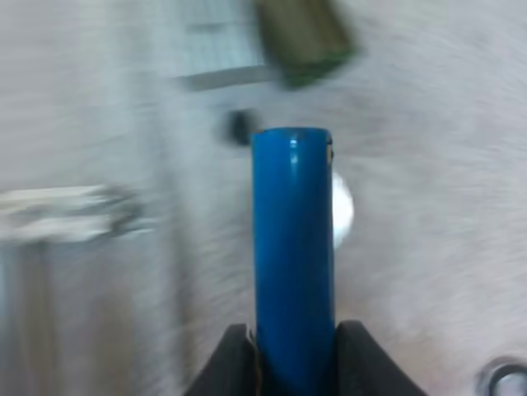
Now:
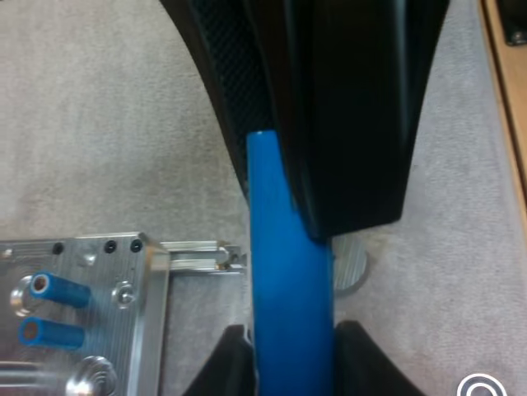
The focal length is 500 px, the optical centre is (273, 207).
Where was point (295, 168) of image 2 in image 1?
moved
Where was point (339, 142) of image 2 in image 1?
moved
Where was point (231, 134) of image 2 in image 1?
moved
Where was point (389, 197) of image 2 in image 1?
moved
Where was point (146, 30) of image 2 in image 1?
out of view
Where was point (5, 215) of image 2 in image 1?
out of view
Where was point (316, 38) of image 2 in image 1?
moved
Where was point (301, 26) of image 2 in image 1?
moved
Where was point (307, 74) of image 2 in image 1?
moved
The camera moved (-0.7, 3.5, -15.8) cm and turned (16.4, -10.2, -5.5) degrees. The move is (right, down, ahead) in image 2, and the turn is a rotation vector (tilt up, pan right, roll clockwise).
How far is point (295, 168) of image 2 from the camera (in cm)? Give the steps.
In image 1: it moved, so can't triangulate
Depth ≈ 9.0 cm
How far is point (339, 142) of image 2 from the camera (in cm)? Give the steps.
In image 1: it moved, so can't triangulate
Depth ≈ 8.7 cm
